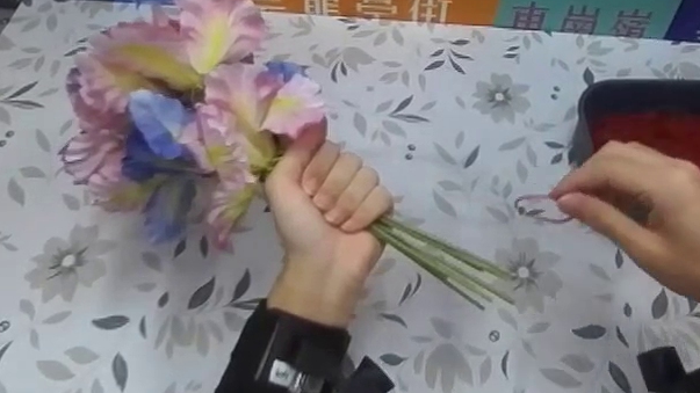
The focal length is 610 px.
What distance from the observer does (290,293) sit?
0.42m

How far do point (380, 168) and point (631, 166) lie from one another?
30.5 centimetres

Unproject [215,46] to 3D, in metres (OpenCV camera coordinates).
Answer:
(-0.097, -0.110, 0.449)

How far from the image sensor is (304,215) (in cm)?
42.2

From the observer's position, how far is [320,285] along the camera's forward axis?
1.370ft

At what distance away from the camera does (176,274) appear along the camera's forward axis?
581 mm

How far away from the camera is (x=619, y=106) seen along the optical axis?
0.64m

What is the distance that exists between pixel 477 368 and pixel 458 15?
436 mm

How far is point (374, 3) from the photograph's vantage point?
74.4 centimetres

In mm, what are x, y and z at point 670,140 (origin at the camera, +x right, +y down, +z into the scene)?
(342, -60, 620)

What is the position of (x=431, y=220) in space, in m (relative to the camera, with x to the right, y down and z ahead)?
(0.081, 0.023, 0.603)

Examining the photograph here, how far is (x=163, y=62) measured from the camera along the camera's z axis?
17.70 inches

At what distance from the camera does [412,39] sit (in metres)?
0.74

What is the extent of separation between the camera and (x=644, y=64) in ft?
2.36
